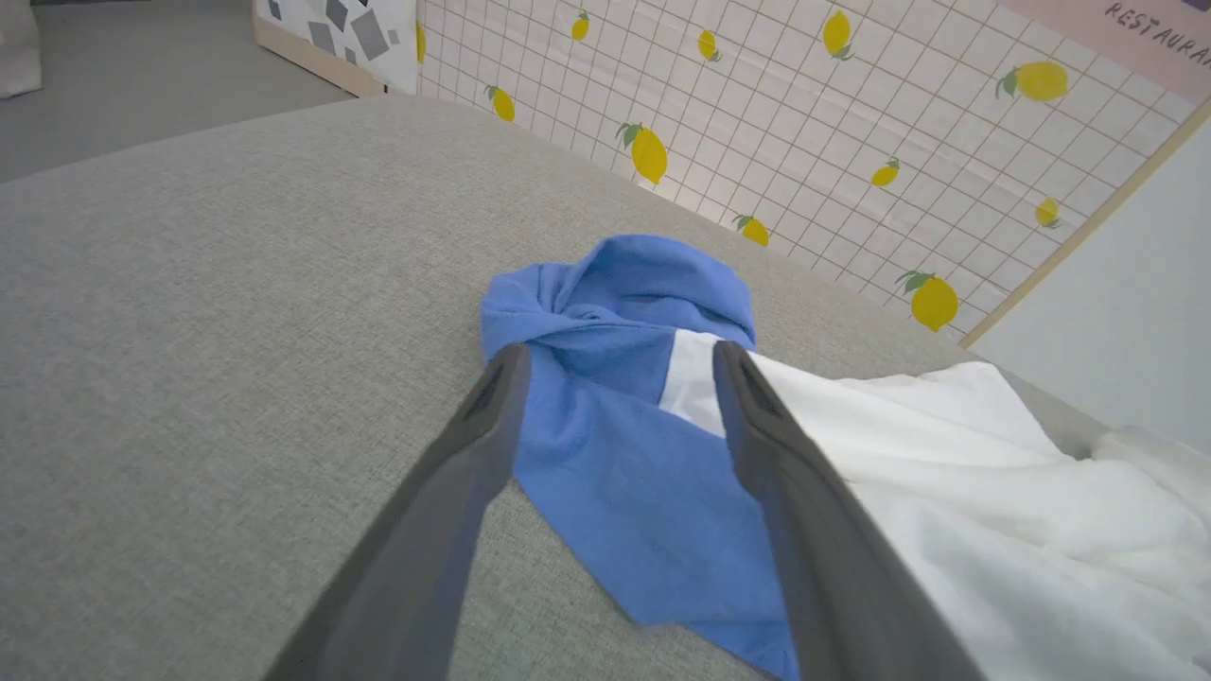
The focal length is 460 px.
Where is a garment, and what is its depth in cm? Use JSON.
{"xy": [624, 474], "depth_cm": 17.8}
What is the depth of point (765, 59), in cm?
73.6
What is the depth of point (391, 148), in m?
0.342
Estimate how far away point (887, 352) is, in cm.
32.0
